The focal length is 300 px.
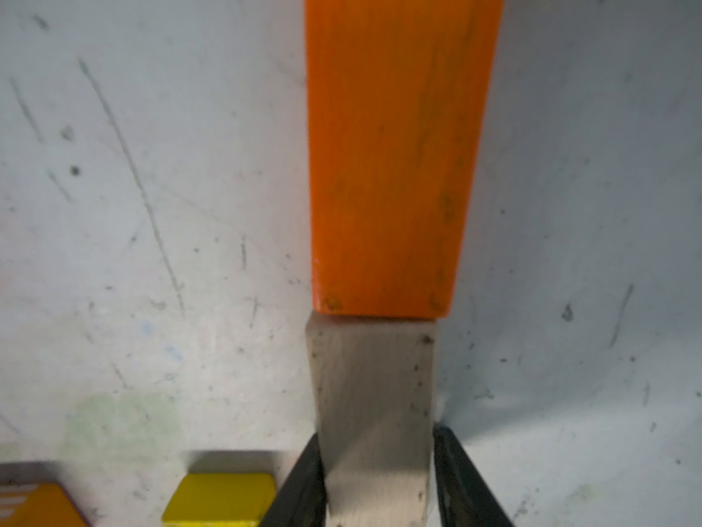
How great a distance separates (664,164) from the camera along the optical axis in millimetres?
58

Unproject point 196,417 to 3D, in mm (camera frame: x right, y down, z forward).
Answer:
(-46, 44, 93)

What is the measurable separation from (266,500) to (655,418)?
0.126 meters

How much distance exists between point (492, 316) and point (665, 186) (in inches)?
1.79

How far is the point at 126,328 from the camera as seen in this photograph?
0.082 m

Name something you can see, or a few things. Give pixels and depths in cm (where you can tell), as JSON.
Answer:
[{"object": "yellow block", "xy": [219, 499], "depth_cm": 9.4}, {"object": "amber block", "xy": [41, 508], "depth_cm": 10.2}, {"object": "desk", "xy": [132, 229], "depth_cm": 7.2}, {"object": "orange block", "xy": [396, 159]}, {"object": "tan block", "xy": [374, 379], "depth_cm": 6.3}]

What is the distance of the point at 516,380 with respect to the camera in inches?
3.21

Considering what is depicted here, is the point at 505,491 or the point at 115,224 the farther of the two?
the point at 505,491

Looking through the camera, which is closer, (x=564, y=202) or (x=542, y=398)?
(x=564, y=202)

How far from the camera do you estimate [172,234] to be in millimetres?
72

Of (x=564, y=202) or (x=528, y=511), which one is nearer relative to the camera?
(x=564, y=202)

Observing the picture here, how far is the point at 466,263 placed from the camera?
6.8cm

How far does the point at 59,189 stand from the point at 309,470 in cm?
8.2

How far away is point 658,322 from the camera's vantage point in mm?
72

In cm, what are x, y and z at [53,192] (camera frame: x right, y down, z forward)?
(-6.4, -1.4, 7.0)

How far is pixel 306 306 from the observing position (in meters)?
0.077

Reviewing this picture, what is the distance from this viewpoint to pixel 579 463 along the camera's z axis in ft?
0.304

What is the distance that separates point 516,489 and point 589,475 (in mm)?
25
